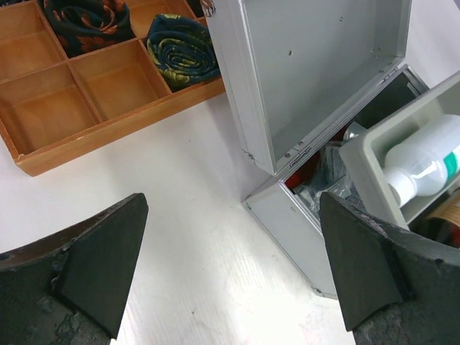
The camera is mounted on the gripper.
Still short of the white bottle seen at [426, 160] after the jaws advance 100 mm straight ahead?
no
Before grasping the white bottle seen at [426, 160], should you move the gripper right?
yes
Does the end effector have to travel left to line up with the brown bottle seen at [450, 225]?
no
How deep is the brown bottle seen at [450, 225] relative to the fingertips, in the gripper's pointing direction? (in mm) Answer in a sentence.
Only counting the approach direction, the brown bottle seen at [450, 225] is forward of the fingertip plane by 26 mm.
